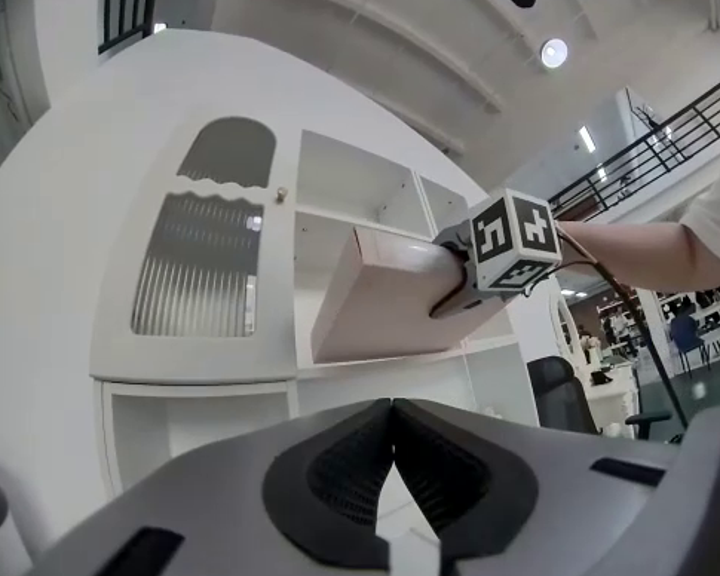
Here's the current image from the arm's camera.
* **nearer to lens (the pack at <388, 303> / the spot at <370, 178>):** The pack at <388, 303>.
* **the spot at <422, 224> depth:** 628mm.
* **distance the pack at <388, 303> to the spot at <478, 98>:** 5540mm.
